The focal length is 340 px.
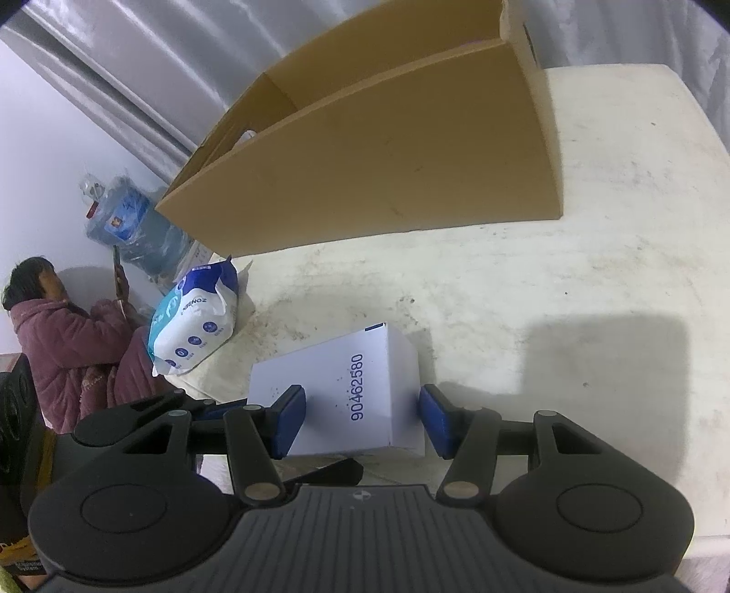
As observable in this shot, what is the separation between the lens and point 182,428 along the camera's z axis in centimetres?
7.3

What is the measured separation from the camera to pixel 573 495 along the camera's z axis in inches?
1.80

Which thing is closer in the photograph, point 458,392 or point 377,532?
point 377,532

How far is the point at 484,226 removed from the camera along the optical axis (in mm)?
227

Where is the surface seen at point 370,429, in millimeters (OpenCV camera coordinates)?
(5, 48, 122)

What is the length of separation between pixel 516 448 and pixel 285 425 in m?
0.072

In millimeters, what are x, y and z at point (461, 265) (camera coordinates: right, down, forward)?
(72, -26, 225)

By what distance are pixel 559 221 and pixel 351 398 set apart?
0.177 meters

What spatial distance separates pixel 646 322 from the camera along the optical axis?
0.433 ft

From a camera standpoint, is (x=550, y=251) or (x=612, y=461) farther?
(x=550, y=251)

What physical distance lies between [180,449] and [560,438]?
93 mm

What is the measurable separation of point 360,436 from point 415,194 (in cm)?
16.6

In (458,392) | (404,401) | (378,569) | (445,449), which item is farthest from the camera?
(458,392)

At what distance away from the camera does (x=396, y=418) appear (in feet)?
0.399

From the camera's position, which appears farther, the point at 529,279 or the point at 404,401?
the point at 529,279

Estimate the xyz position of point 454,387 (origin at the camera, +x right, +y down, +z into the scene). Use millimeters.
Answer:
(57, 49, 187)

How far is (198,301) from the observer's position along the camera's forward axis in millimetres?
315

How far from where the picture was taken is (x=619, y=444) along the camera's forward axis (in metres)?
0.119

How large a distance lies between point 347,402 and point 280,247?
24.3 centimetres

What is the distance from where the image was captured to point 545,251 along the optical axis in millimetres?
193

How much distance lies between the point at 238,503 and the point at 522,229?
0.225 meters

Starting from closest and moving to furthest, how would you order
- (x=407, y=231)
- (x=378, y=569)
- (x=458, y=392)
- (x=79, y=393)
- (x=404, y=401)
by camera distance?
(x=378, y=569)
(x=404, y=401)
(x=458, y=392)
(x=407, y=231)
(x=79, y=393)

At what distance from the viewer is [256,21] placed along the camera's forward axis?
1.294 feet
